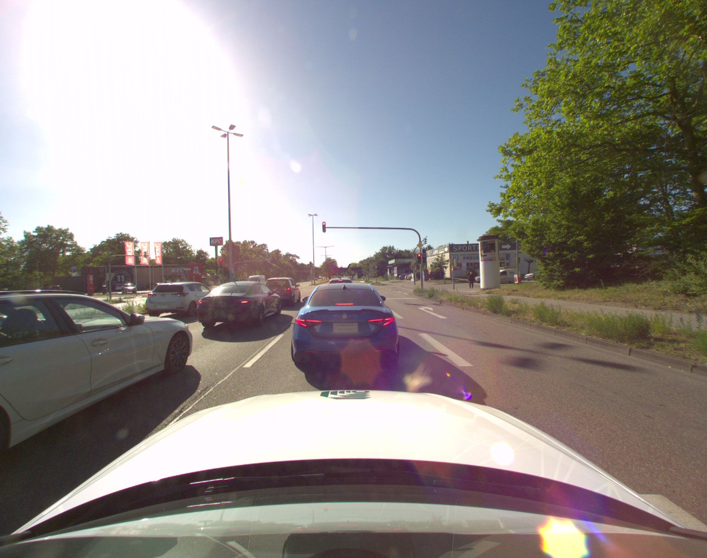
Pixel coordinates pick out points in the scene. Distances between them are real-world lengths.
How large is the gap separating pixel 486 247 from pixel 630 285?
10.6 metres

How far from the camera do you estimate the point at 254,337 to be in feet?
25.6

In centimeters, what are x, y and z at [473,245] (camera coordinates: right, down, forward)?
(2162, -608, 5566)

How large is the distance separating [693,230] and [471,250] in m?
45.2

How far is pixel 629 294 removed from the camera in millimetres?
11564

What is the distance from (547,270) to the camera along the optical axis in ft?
52.4

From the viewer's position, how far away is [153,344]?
13.7 ft

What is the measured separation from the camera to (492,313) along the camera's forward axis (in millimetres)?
11461

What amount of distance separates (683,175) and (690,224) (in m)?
4.86

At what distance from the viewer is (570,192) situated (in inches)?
562

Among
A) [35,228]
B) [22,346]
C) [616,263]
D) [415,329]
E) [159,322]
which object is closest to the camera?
[22,346]

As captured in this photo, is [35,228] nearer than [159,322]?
No

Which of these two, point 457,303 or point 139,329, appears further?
point 457,303

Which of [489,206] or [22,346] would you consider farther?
[489,206]

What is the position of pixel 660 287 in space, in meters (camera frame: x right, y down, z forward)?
(10.66, 0.29, 10.97)

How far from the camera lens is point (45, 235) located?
235ft

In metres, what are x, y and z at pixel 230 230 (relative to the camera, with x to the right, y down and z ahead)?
(-10.72, -4.12, 25.54)

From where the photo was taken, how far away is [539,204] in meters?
20.0

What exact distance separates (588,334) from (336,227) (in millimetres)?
19680

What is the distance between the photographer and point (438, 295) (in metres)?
20.1

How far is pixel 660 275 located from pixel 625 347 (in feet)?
29.4

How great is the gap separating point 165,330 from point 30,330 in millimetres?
1477

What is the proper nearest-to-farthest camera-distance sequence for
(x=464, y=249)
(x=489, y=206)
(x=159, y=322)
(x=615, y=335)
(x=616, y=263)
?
1. (x=159, y=322)
2. (x=615, y=335)
3. (x=616, y=263)
4. (x=489, y=206)
5. (x=464, y=249)
